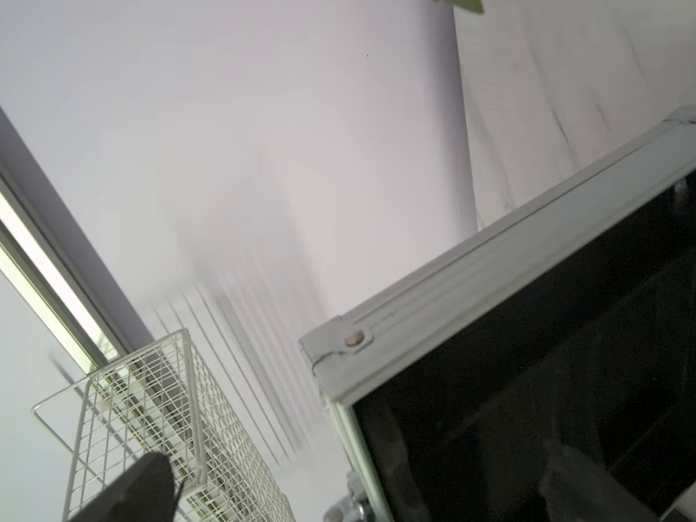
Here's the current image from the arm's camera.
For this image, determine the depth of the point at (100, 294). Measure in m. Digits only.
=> 0.344
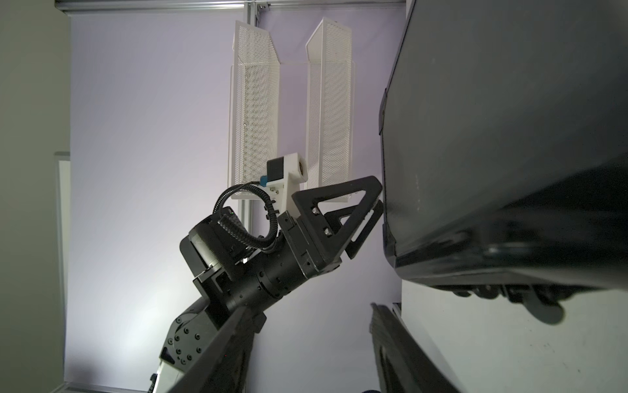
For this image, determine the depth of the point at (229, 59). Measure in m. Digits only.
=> 0.601
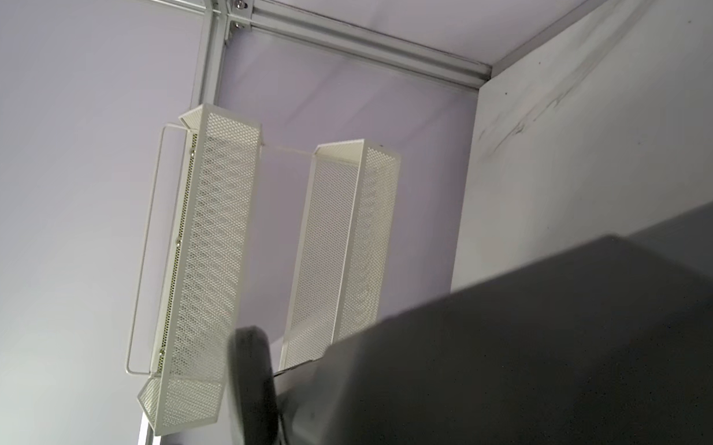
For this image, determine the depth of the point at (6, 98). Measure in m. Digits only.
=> 0.506
